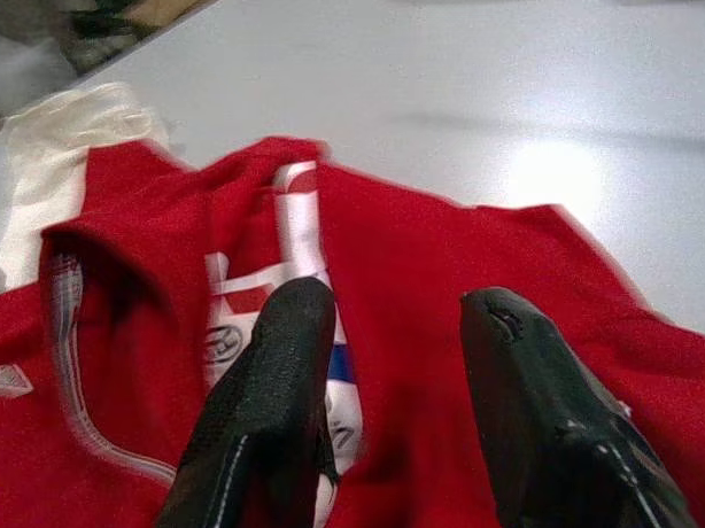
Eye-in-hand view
Q1. Is pixel column 586, row 312 further away from the camera than pixel column 266, row 216?
A1. no

Q2. Report the depth value at pixel column 671, row 328. Roughly is fine.
A2. About 0.15 metres from the camera.

Q3. depth check: pixel column 657, row 394 vs pixel column 79, row 105, which is farther
A3. Looks like pixel column 79, row 105.

Q4. From the camera, how far is pixel column 68, row 173? Roughly is fine.
A4. Estimated at 0.35 metres.

Q5. Give me the range from the camera to pixel column 249, row 204. Roughly is fine.
A5. 0.20 metres or so.

Q6. From pixel column 671, row 328, how far is pixel column 79, row 105? Roughly is fine.
A6. It comes to 0.44 metres.

